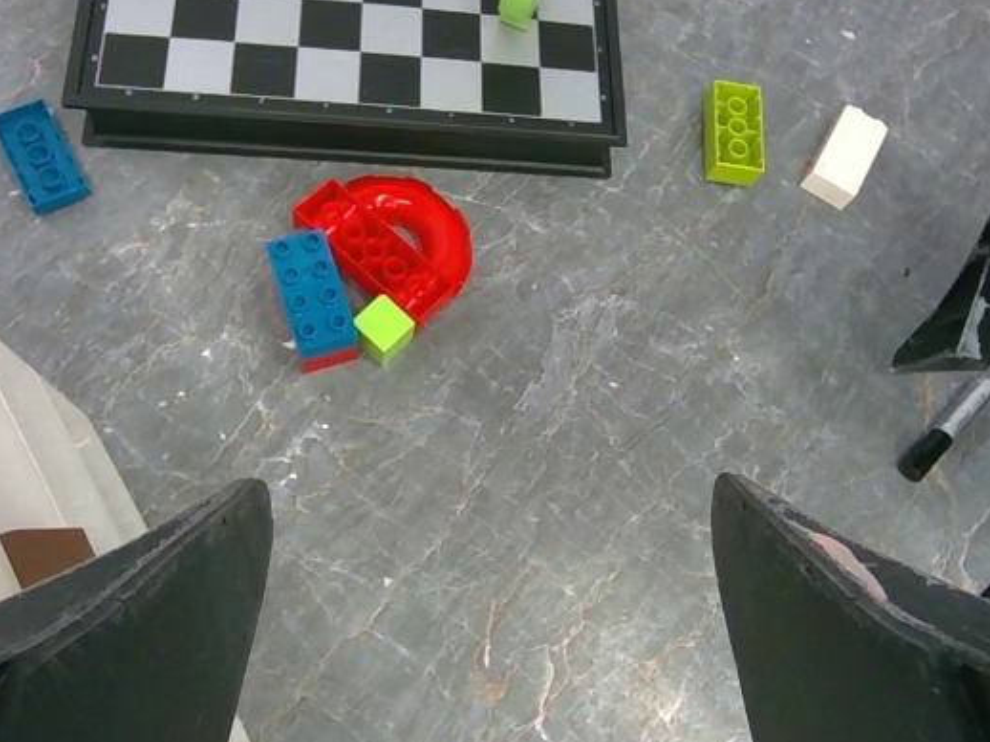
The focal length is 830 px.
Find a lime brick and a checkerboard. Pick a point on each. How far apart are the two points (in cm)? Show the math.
Lime brick: at (736, 138), depth ≈ 52.2 cm
Checkerboard: at (314, 16), depth ≈ 48.1 cm
Difference in the image plane ≈ 26.6 cm
Depth difference = 52.2 - 48.1 = 4.1 cm
Straight-line distance = √(difference in the image plane² + depth difference²) = √(26.6² + 4.1²) = 26.9 cm
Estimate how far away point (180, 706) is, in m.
0.105
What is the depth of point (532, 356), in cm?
47.7
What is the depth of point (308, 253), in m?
0.435
